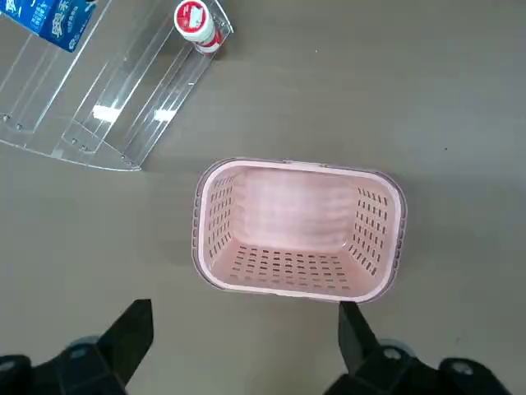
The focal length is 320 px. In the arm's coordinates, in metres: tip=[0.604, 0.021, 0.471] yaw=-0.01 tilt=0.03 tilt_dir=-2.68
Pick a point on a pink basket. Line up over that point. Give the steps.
Pink basket: at (288, 268)
Spot straight below the gripper: (270, 194)
Gap right in the image: about 0.033 m
Gap up in the image: about -0.122 m
Image right, in the arm's axes = (cos(yaw), sin(yaw)) = (cos(-0.01), sin(-0.01)) = (1.000, -0.010)
Image up, in the arm's axes = (-sin(yaw), cos(yaw)) = (0.010, 1.000)
Move = gap right * image right + gap up * image up = 0.033 * (1.000, -0.010) + (-0.122) * (0.010, 1.000) = (0.032, -0.122) m
Target = tip + move = (0.604, 0.021) + (0.032, -0.122) = (0.636, -0.101) m
Distance to move = sqrt(0.032^2 + (-0.122)^2) = 0.126 m
Lined up before the move (within 0.02 m)? 0.126 >= 0.02, so no
